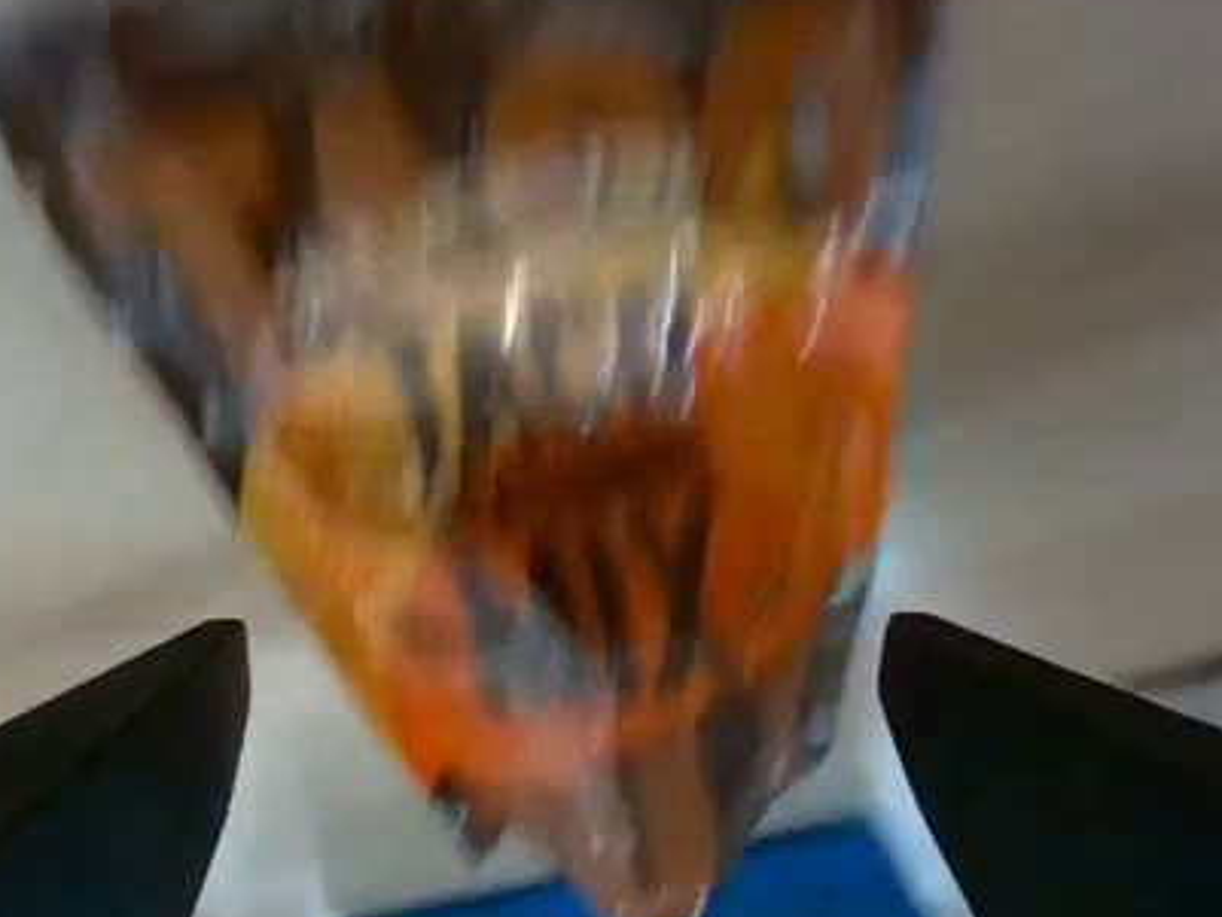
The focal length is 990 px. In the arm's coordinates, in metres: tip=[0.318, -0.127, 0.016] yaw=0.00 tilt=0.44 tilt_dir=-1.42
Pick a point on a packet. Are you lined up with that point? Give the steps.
Packet: pixel (562, 479)
Where the gripper would land: (590, 660)
Offset right in the image ≈ -0.003 m
Offset up in the image ≈ 0.020 m
Image right, in the arm's axes = (cos(yaw), sin(yaw)) = (cos(0.00), sin(0.00)) = (1.000, 0.000)
Image up, in the arm's axes = (-sin(yaw), cos(yaw)) = (0.000, 1.000)
Move = offset right × image right + offset up × image up = -0.003 × (1.000, 0.000) + 0.020 × (0.000, 1.000) = (-0.003, 0.020) m
Target = tip + move = (0.318, -0.127) + (-0.003, 0.020) = (0.315, -0.107) m
Length of the move = √((-0.003)² + 0.020²) = 0.02022 m
Lined up (within 0.02 m)? 0.02022 ≥ 0.02, so no
